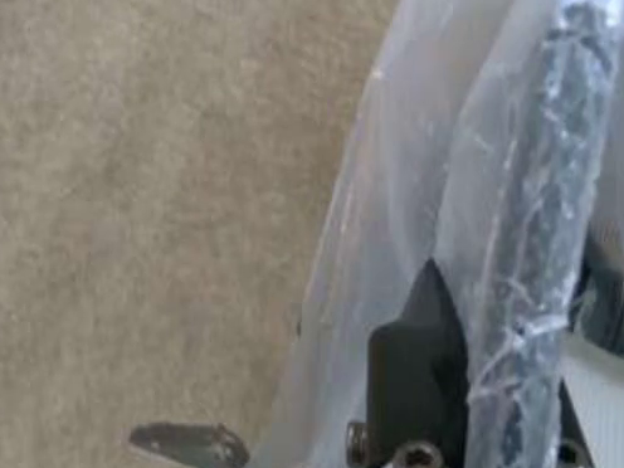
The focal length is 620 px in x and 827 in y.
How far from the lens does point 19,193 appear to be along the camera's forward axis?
40.5cm

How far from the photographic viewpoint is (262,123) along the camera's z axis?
0.44m

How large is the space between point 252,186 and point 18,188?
140 mm

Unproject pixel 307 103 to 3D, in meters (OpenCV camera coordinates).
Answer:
(-0.001, -0.067, 0.444)

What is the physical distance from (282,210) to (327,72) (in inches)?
3.40

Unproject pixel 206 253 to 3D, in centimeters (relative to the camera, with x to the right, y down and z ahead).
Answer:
(-6.5, 1.0, 40.8)

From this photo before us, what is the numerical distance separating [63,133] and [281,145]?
136 mm

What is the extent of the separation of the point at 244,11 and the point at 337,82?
0.07 m

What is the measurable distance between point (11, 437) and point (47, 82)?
170mm

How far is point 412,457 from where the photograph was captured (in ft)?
0.34

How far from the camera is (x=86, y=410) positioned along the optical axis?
37.2 centimetres

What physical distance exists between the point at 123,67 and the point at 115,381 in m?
0.16

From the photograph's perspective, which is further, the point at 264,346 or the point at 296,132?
the point at 296,132

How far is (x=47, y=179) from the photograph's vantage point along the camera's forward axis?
409mm

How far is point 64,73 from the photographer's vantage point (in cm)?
43.0

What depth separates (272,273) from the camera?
16.10 inches

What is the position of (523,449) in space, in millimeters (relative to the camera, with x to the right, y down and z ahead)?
(33, 25, 90)

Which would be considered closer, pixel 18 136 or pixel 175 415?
pixel 175 415

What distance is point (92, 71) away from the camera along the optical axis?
43.2 cm

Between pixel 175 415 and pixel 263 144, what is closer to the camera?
pixel 175 415

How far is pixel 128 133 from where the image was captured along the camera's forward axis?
424mm
